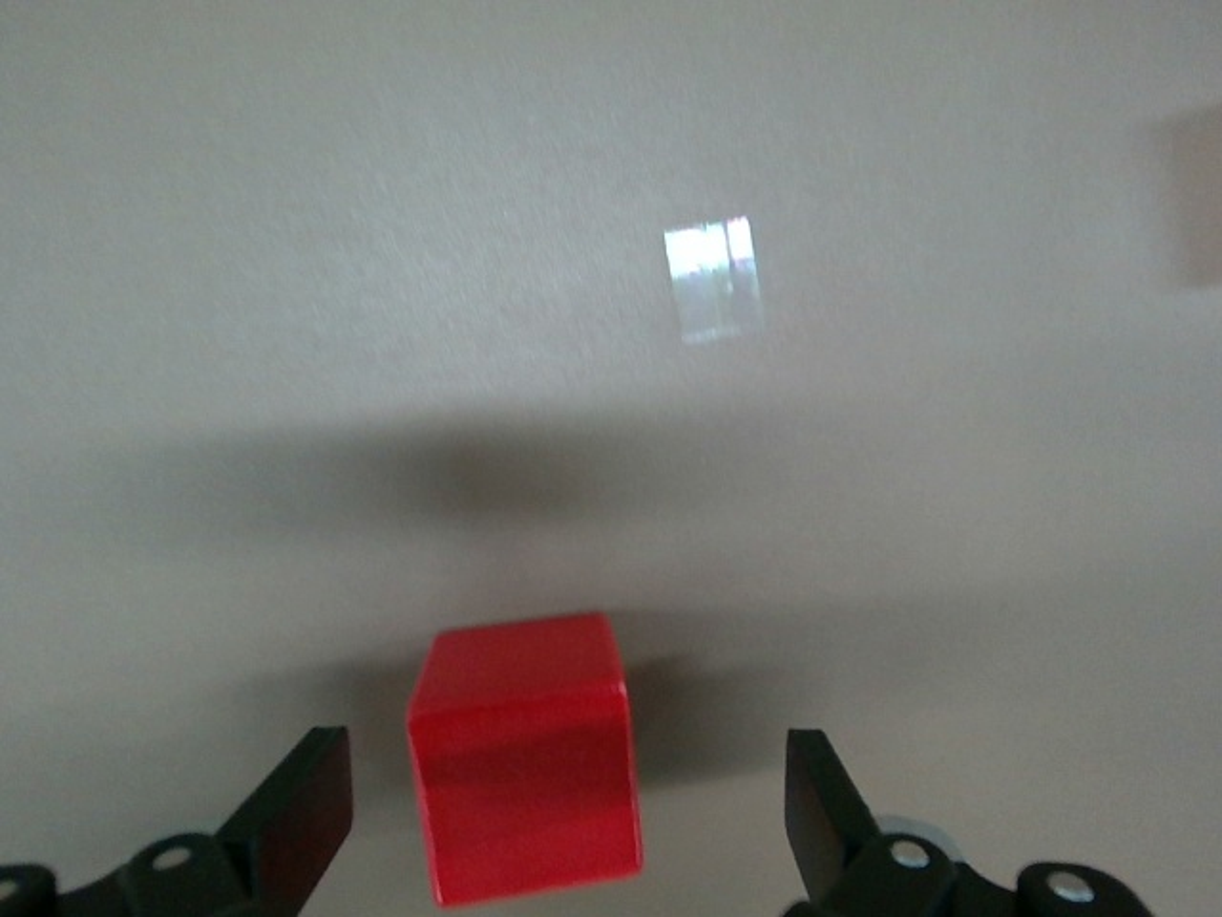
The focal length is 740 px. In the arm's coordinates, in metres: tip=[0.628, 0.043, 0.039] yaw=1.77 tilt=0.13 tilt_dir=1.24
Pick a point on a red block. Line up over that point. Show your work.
Red block: pixel (526, 755)
Where the gripper would land: (570, 746)
Error right in the image ≈ -0.010 m
Error up in the image ≈ -0.001 m
Image right, in the arm's axes = (cos(yaw), sin(yaw)) = (cos(1.77), sin(1.77)) = (-0.198, 0.980)
Image up, in the arm's axes = (-sin(yaw), cos(yaw)) = (-0.980, -0.198)
Move = error right × image right + error up × image up = -0.010 × (-0.198, 0.980) + (-0.001) × (-0.980, -0.198) = (0.003, -0.010) m
Goal = tip + move = (0.628, 0.043) + (0.003, -0.010) = (0.631, 0.033) m
Distance to move = √(0.003² + (-0.010)²) = 0.010 m
Already lined up (within 0.02 m)? 0.010 < 0.02, so yes
